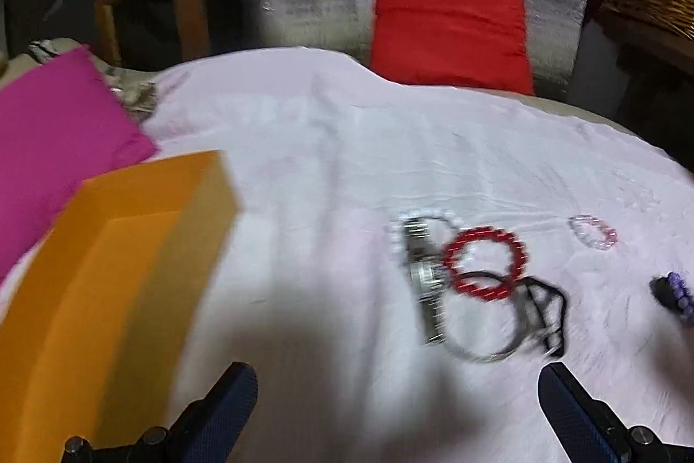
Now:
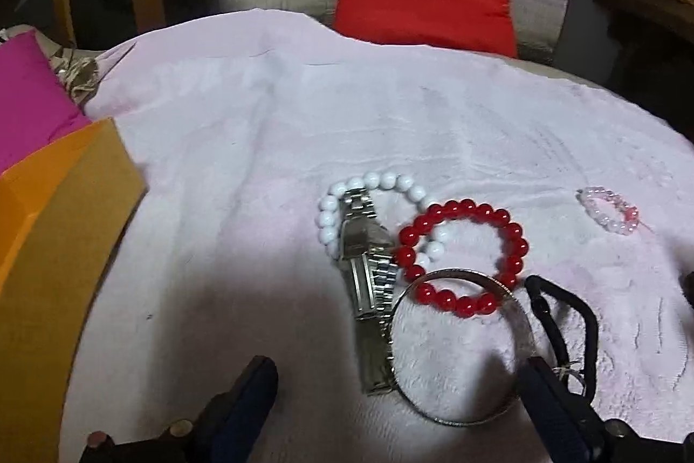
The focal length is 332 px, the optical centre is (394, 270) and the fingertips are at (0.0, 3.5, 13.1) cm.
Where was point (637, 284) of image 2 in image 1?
[610, 284]
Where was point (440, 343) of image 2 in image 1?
[471, 315]
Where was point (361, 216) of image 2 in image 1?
[420, 236]
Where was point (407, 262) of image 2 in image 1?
[450, 266]
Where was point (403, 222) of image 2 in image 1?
[446, 241]
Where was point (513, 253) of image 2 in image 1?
[518, 261]
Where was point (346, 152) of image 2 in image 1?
[402, 189]
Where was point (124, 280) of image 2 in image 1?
[234, 275]
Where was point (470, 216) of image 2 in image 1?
[491, 237]
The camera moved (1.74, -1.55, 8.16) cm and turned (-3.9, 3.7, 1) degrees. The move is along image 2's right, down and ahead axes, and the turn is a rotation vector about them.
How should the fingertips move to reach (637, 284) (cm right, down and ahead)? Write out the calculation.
Match in image 1: (610, 284)
Lens distortion: too large to triangulate
Depth by eye ~ 15.4 cm
Right of the camera ~ 14.0 cm
Down from the camera ~ 0.8 cm
Offset = (right, down, depth) - fingertips = (14.0, 0.8, 15.4) - (0.0, 3.5, 13.1) = (14.0, -2.7, 2.3) cm
Between the fingers? no
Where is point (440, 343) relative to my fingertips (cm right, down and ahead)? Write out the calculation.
Match in image 1: (471, 315)
Lens distortion: small
Without the rotation = (471, 315) rotated by (3.9, -3.7, -1) degrees = (449, 291)
Shift in y = 291 - 343 = -52 px
Pixels from centre = 291 - 270 = 21 px
Depth = (focal length * move down - pixels from centre * move ahead) / shift = (332 * (-1.55) - 21 * 8.16) / (-52) = (-514.6 - 171.36) / (-52) = -685.96 / (-52) = 13.2 cm
Right of the camera = (x - centre x) * depth / focal length = (440 - 394) * 13.2 / 332 = 1.8 cm
Down from the camera = (y - centre y) * depth / focal length = (343 - 270) * 13.2 / 332 = 2.9 cm
Offset = (right, down, depth) - fingertips = (1.8, 2.9, 13.2) - (0.0, 3.5, 13.1) = (1.8, -0.6, 0.1) cm
Between the fingers? yes
